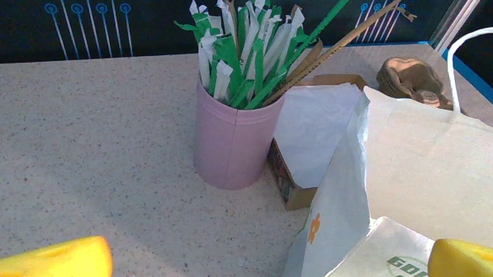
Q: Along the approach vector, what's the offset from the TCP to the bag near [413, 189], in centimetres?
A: 16.5
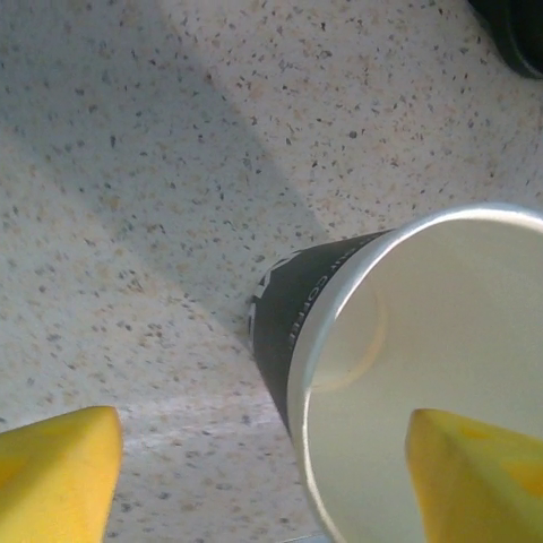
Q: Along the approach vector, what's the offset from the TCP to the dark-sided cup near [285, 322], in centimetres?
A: 2.8
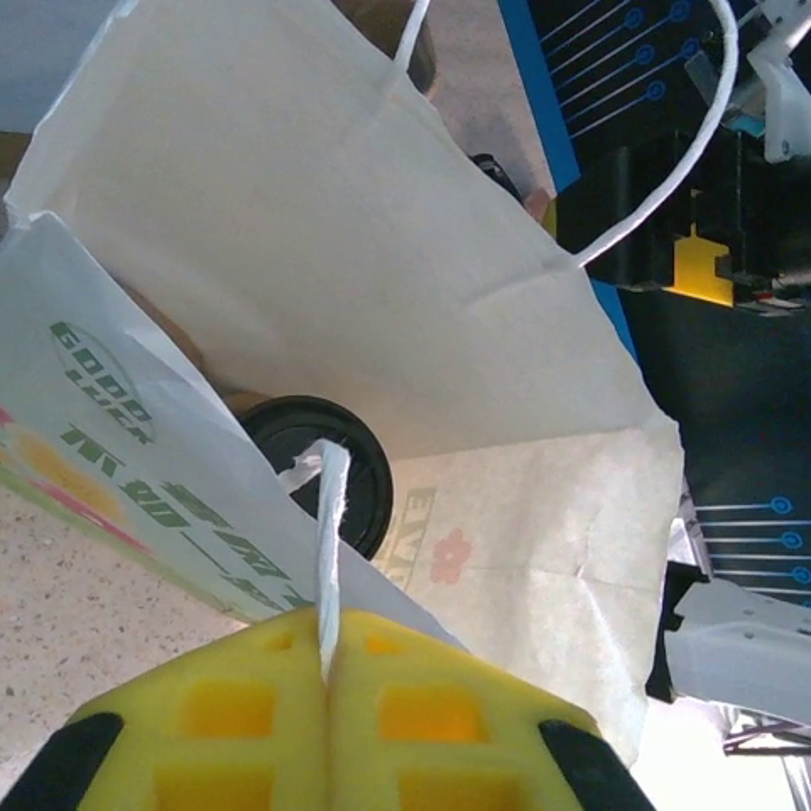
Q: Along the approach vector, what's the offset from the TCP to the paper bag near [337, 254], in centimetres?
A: 19.3
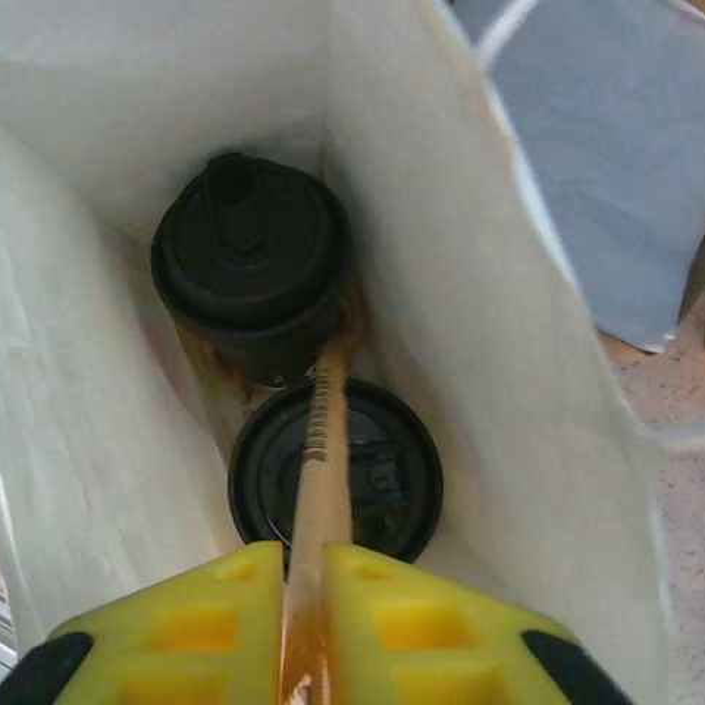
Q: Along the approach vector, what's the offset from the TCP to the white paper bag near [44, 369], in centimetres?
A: 7.7
